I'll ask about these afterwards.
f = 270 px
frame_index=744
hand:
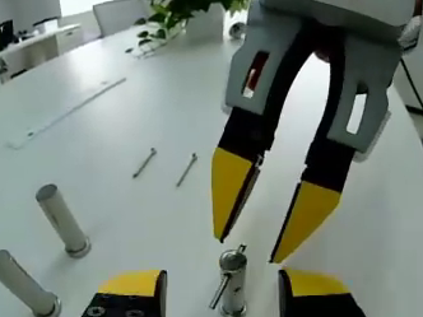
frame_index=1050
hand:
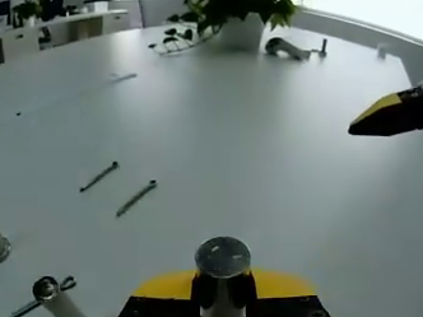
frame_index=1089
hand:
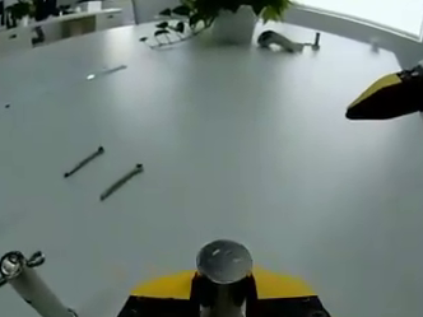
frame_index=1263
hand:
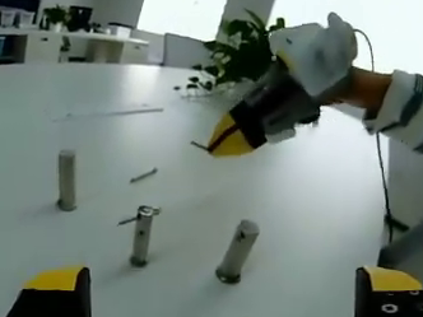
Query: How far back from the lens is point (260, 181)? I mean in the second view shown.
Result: Roughly 26.3 centimetres
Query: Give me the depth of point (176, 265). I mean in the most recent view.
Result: Roughly 24.5 centimetres
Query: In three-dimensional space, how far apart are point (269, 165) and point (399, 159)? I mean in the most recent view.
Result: Roughly 211.0 centimetres
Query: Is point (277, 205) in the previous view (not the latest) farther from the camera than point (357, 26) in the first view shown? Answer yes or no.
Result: Yes
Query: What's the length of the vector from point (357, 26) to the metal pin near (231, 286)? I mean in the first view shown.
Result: Roughly 14.5 centimetres
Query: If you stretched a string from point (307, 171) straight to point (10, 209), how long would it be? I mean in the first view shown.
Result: Roughly 30.4 centimetres
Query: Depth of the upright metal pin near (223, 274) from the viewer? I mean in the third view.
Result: Roughly 8.7 centimetres
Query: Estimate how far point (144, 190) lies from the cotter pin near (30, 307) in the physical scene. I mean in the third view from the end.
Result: Roughly 15.9 centimetres
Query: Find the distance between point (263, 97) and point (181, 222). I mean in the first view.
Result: Roughly 14.0 centimetres
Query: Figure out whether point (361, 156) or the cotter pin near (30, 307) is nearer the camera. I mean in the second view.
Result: The cotter pin near (30, 307)
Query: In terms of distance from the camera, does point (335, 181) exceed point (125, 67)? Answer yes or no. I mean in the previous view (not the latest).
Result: No
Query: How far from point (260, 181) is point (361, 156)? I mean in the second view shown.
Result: Roughly 15.8 centimetres
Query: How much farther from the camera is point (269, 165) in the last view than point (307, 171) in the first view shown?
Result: 40.8 centimetres
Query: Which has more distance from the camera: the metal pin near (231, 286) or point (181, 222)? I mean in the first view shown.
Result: Point (181, 222)
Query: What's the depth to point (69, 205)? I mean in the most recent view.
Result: Roughly 26.3 centimetres
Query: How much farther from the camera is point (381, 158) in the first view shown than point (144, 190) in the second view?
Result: 4.2 centimetres
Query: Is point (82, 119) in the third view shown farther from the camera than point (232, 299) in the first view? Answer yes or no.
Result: Yes
